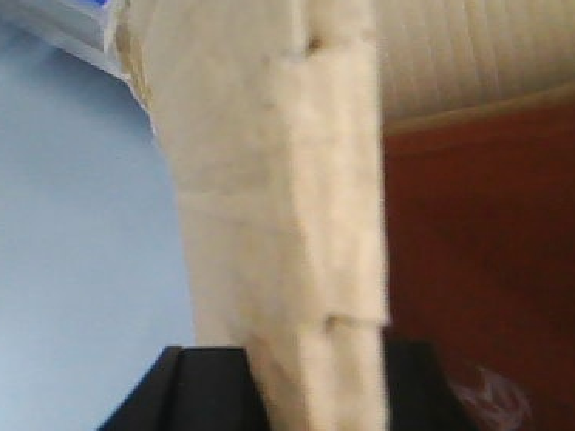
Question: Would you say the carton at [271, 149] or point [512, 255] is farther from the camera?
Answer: point [512, 255]

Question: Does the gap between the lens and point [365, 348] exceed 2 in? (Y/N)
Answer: Y

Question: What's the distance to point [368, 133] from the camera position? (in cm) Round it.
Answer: 8 cm

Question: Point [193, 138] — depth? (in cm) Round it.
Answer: 14 cm

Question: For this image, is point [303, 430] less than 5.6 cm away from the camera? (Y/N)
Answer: N

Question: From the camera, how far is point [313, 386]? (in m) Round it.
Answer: 0.08 m

